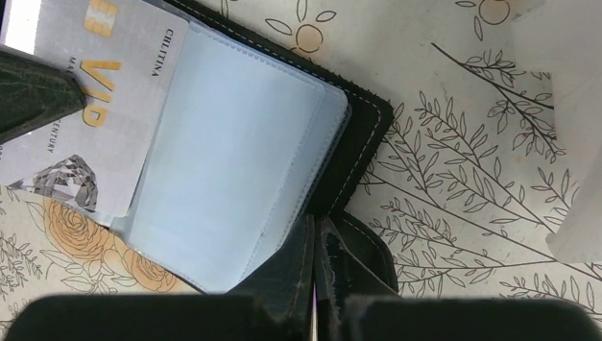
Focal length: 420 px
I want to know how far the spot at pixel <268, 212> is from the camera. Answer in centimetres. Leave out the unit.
15

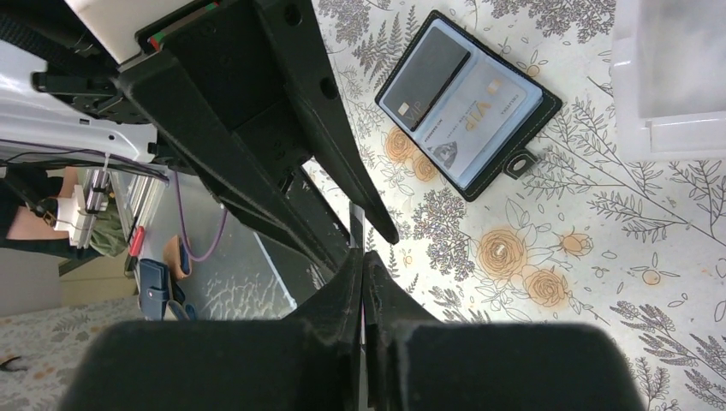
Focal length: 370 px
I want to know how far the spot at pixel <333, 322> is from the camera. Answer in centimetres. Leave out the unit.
7

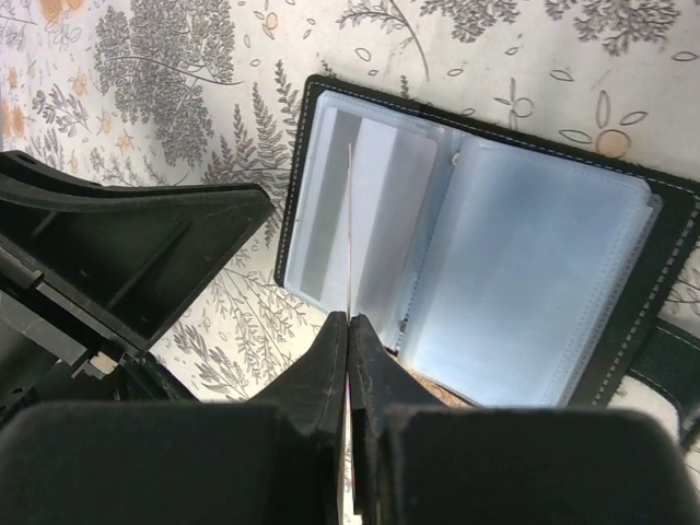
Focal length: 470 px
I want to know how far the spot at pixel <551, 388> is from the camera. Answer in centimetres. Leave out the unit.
16

